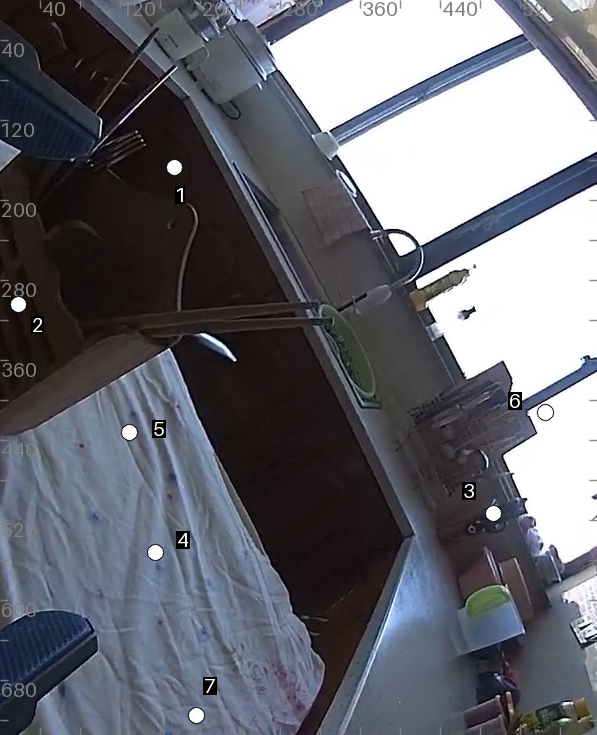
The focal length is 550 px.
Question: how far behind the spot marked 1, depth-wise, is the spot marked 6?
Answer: ~14.7 inches

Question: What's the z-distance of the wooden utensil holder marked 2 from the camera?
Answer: ~11.2 inches

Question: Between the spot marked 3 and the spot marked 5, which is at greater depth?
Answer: The spot marked 3

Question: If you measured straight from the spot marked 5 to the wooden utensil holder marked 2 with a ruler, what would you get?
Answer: ~8.5 inches

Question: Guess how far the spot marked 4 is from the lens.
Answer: ~16.6 inches

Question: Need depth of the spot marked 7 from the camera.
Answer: ~13.8 inches

